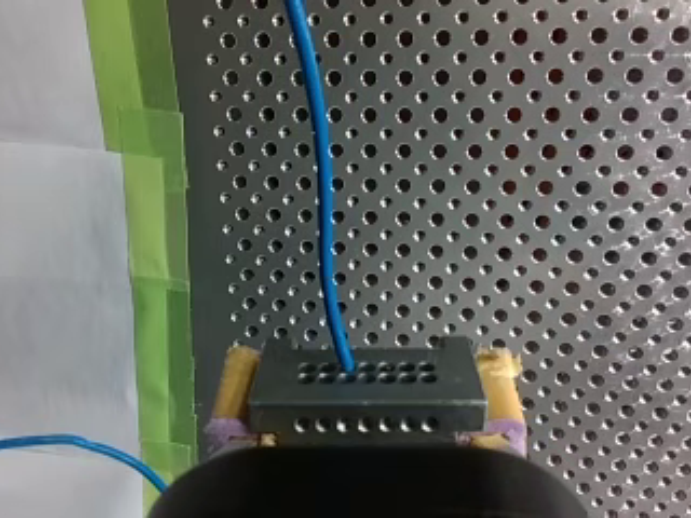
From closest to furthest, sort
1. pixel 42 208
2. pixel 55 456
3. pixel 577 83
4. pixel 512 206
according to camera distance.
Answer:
pixel 577 83
pixel 512 206
pixel 42 208
pixel 55 456

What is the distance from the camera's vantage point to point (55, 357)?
18.64 inches

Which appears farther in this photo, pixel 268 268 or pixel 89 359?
pixel 89 359

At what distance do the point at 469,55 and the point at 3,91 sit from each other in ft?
0.930

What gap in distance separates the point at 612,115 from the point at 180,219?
260 mm

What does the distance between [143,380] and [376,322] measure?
17.4 cm

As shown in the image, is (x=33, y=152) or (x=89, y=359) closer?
(x=33, y=152)

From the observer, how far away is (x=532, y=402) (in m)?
0.416

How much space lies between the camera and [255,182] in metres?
0.396

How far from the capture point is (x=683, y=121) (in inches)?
13.56

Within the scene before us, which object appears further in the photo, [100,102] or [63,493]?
[63,493]

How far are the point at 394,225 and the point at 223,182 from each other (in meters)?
0.107

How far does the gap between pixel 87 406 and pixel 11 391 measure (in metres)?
0.066

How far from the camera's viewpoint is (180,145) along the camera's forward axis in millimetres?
398

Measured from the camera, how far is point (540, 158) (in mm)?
363

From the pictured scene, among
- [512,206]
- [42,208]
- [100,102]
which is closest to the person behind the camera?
[512,206]

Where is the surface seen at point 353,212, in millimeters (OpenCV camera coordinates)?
(5, -28, 392)

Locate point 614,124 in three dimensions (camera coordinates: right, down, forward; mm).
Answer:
(145, -73, 350)

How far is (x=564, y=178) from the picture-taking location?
36.4cm

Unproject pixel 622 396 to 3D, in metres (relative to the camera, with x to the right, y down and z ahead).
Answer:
(0.172, 0.085, 0.399)

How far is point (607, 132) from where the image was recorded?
0.354 meters

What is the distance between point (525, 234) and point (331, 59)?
149 mm

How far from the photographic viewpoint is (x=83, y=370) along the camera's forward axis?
0.470 m
